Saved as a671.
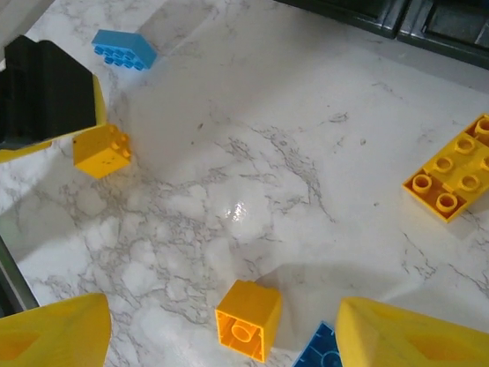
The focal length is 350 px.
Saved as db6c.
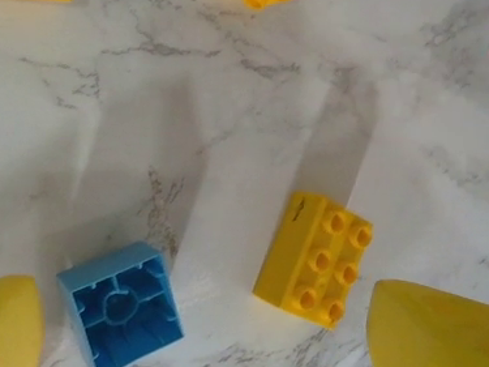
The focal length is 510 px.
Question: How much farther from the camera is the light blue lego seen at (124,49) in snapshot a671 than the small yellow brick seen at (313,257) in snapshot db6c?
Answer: 14.6 cm

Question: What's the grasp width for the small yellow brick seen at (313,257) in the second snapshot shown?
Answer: approx. 3.7 cm

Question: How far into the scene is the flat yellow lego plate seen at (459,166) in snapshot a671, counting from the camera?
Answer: approx. 19.5 cm

